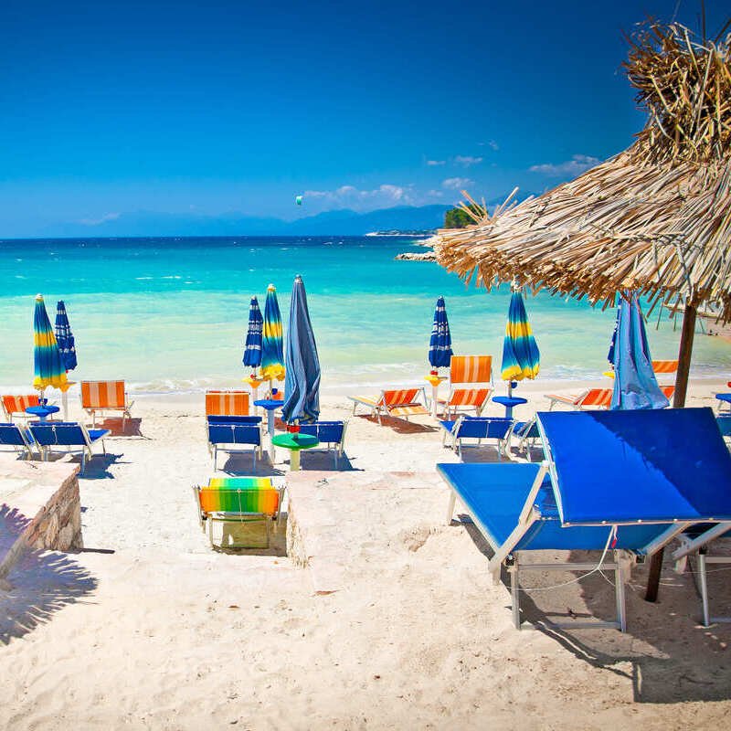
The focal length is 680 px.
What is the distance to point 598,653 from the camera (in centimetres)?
320

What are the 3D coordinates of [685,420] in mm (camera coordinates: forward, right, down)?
(3328, 1563, 270)

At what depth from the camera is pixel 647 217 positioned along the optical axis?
3475 mm

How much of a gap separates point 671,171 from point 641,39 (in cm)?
79

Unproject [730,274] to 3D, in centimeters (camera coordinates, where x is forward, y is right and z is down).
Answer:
(303, 162, -40)

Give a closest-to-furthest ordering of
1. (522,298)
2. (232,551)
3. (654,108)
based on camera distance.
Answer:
(654,108), (232,551), (522,298)

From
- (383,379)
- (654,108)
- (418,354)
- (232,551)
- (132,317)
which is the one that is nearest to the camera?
(654,108)

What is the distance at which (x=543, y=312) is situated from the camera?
28000 millimetres

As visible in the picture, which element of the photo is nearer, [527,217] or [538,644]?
[538,644]

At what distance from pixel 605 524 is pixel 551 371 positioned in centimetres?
1241

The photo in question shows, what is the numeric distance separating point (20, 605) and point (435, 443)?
5787mm

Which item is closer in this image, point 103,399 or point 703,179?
point 703,179

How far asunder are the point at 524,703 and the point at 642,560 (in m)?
1.05

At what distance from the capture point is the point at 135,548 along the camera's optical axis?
535 centimetres

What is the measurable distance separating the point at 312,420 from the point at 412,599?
3.50 meters

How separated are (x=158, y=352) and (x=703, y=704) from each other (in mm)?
15902

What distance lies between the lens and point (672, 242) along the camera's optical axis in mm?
3199

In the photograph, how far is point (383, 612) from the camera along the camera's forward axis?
3.53 metres

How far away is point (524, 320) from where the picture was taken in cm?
834

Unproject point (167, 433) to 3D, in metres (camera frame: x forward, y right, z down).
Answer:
(9.15, -2.65, 0.91)

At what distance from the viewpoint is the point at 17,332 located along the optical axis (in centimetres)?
2059

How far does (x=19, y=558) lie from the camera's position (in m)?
4.09

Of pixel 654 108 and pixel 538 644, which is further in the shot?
pixel 654 108
